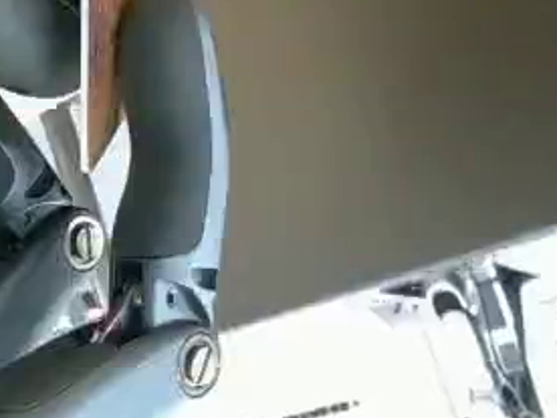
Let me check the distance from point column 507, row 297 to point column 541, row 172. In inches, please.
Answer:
About 77.5in apart.
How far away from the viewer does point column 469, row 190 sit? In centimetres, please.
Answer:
That's 30.0cm.
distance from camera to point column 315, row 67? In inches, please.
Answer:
It's 13.4in away.
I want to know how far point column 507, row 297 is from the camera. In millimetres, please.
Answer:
The depth is 2197mm.
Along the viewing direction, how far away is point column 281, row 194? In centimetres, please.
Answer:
It's roughly 32.9cm from the lens.
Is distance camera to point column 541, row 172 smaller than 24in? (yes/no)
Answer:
yes
